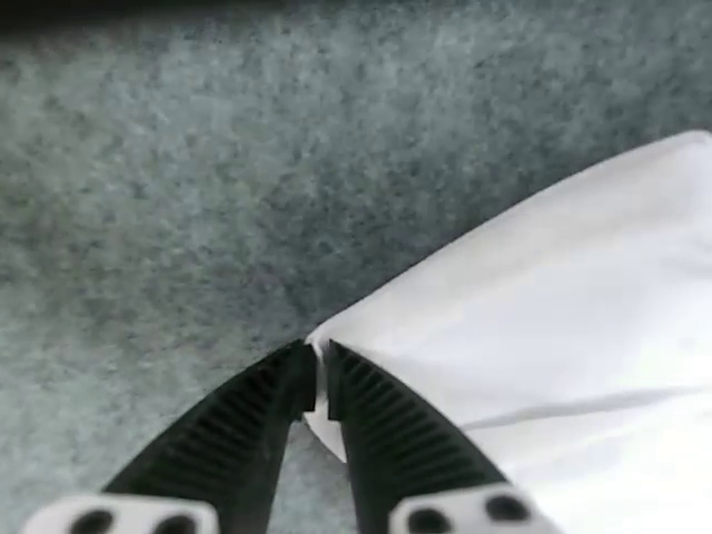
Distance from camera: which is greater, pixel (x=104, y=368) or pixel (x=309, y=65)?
Given pixel (x=104, y=368) and pixel (x=309, y=65), the farther one from the lens is pixel (x=104, y=368).
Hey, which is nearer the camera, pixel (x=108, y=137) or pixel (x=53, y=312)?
Between pixel (x=108, y=137) and pixel (x=53, y=312), the one closer to the camera is pixel (x=108, y=137).
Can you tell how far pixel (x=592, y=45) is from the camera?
Judging by eye, pixel (x=592, y=45) is 0.092 meters from the camera.
